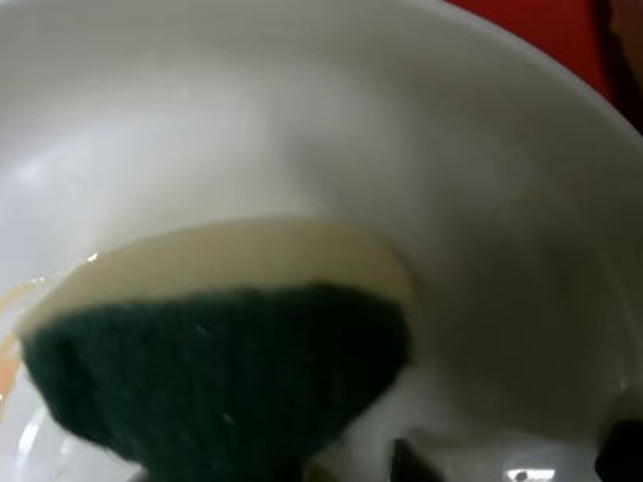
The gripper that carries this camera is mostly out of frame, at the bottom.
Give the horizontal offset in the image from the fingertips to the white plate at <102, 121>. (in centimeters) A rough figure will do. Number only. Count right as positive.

-3

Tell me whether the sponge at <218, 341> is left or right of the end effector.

left

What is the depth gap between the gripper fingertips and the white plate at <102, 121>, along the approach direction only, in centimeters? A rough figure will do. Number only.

1

